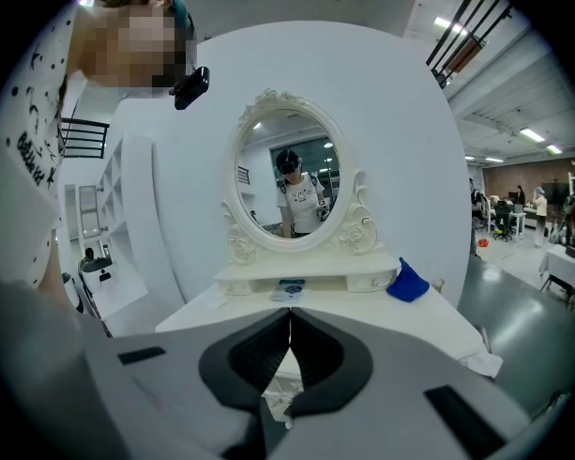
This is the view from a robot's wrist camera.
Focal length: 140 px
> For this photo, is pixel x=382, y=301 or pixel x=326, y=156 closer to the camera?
The closer one is pixel x=382, y=301.
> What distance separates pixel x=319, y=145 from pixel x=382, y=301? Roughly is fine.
I get 601 mm.
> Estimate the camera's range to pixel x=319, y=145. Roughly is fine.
About 516 mm.
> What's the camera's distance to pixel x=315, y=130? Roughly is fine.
I'd say 506 mm.
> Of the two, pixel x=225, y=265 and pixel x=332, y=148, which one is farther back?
Probably pixel x=225, y=265.
